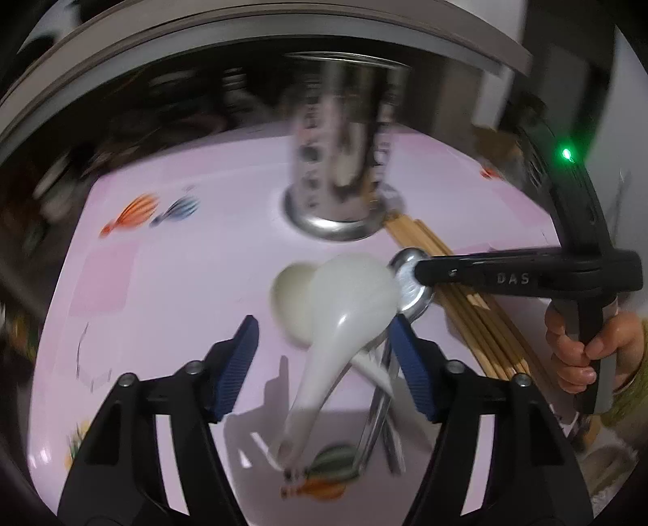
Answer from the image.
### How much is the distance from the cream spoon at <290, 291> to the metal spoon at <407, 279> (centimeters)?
9.5 centimeters

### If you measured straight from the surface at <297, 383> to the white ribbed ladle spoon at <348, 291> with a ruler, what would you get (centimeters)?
7.2 centimeters

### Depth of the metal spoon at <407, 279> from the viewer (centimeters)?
19.5 centimeters

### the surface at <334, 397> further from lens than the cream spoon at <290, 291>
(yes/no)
no

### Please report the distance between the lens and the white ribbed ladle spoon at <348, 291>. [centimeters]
16.5 centimeters

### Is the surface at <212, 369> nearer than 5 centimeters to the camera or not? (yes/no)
no

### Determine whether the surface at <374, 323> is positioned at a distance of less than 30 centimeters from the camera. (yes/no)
yes

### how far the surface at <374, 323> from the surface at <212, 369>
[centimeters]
11.0 centimeters

